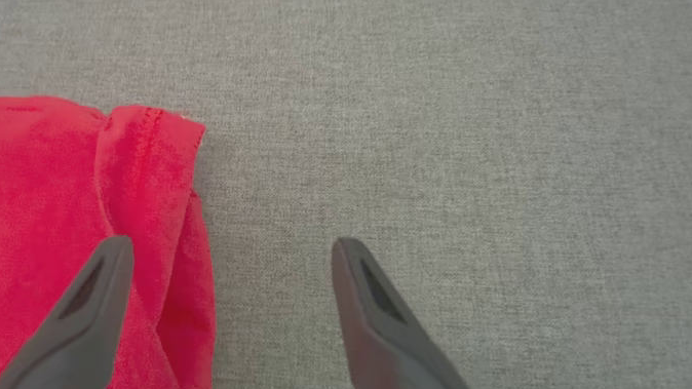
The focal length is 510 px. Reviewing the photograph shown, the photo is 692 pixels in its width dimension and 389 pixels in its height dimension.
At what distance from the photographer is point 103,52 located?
0.213 m

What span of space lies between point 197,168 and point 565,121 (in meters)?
0.145

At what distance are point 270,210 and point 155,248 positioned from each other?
53 mm

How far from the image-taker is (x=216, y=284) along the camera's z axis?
0.171 m

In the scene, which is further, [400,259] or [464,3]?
[464,3]

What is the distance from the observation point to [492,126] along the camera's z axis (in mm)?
216

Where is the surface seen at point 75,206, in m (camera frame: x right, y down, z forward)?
(-0.091, 0.004, 0.157)

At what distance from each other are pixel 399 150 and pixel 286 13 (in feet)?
0.285

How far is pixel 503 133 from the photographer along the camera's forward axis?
21.5 cm

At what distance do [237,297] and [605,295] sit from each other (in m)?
0.123

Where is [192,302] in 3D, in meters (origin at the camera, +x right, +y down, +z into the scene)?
(-0.047, 0.034, 0.152)

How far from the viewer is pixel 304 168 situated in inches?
7.70

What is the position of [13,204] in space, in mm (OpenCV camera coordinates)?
(-118, 3, 161)

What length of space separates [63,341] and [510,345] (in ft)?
0.475

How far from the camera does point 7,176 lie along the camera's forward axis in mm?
164

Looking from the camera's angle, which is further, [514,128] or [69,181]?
[514,128]

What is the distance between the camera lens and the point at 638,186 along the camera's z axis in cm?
21.2

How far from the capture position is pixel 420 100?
218mm

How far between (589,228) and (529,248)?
0.080 ft

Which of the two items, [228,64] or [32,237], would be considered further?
[228,64]

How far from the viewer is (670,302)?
19.3 cm
